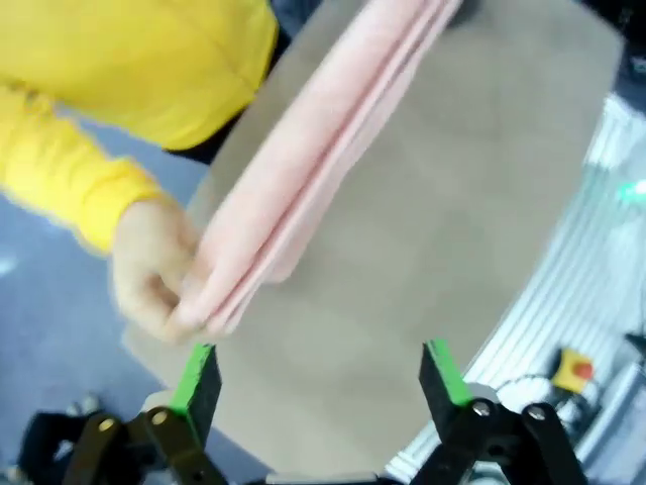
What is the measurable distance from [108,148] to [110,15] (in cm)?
171.2

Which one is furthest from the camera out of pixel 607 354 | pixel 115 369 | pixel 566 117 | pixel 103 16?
pixel 115 369

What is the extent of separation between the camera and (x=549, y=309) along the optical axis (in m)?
0.689

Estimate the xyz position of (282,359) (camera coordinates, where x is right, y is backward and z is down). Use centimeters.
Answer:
(-7.3, -64.1, 20.0)

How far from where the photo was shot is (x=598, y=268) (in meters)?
0.668

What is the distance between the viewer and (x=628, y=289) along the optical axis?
65.2 centimetres

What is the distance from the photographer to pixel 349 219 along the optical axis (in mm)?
625

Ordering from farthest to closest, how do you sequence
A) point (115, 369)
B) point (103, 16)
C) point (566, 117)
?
point (115, 369) → point (566, 117) → point (103, 16)

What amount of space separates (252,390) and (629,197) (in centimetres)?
94.0

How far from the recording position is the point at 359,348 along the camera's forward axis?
0.619 meters

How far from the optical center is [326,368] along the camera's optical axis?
627mm

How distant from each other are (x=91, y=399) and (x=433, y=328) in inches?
77.18

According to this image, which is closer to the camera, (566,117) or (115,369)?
(566,117)

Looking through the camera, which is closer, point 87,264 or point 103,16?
point 103,16

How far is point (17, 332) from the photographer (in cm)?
185.5

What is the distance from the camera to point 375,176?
619mm

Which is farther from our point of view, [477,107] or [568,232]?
[568,232]

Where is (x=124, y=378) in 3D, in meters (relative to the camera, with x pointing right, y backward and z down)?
(-1.060, -1.686, 0.695)

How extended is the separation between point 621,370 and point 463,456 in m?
0.938

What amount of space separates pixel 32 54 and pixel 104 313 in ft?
5.744

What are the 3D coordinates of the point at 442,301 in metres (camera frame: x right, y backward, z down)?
(0.204, -0.597, 0.090)

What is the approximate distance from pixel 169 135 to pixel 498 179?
0.618m

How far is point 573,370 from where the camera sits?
0.613 metres
